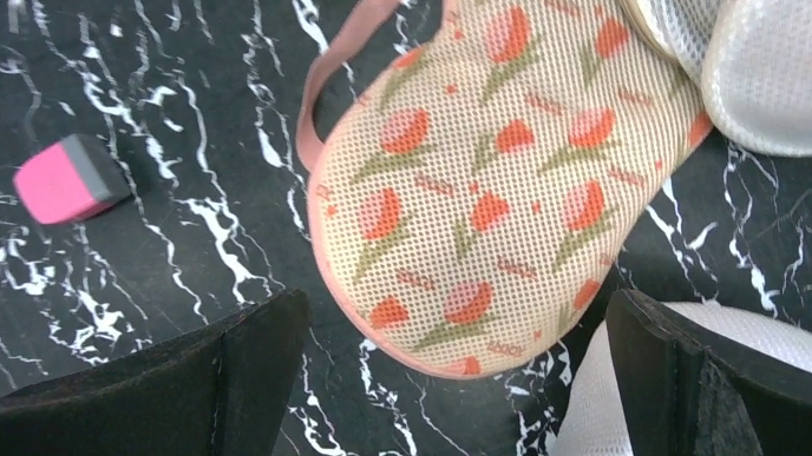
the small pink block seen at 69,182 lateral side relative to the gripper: Left
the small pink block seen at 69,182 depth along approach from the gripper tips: 14.5 cm
